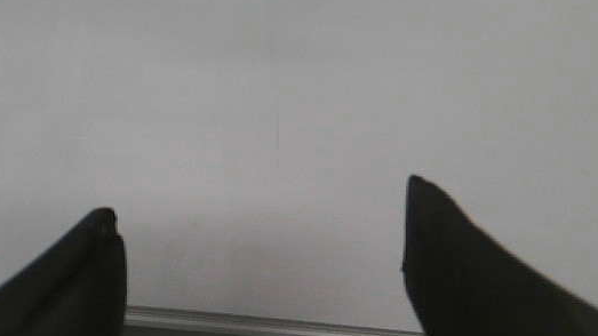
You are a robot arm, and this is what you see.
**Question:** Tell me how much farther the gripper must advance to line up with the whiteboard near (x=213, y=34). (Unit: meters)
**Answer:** Close to 0.198 m.

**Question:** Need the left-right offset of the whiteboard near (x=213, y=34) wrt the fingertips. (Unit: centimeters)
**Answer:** Something like 2.8 cm left.

